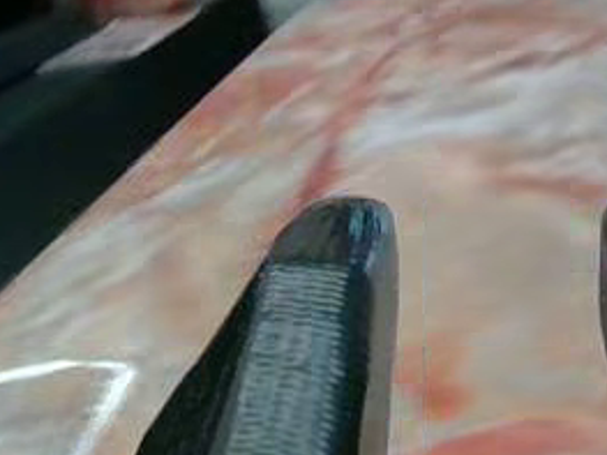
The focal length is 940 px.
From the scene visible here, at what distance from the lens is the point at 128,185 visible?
619 millimetres

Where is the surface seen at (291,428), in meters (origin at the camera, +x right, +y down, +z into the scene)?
(-0.001, 0.013, 0.062)

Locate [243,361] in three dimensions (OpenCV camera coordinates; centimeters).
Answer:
(-0.4, 0.9, 6.8)

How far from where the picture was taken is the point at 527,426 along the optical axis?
30.5 cm

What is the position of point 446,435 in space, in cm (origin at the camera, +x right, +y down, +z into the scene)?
(4.8, 6.9, 31.4)

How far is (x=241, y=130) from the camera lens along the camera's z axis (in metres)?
0.67

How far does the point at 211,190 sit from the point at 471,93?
0.18 meters

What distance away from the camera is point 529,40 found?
688 millimetres

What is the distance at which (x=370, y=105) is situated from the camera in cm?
64.0

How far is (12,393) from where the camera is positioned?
0.41m

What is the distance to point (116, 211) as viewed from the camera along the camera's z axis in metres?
0.58

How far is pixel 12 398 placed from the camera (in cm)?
40.5

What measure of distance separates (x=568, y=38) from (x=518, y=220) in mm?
284

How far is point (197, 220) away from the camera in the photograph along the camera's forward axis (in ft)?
1.76

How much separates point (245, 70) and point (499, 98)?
283 mm
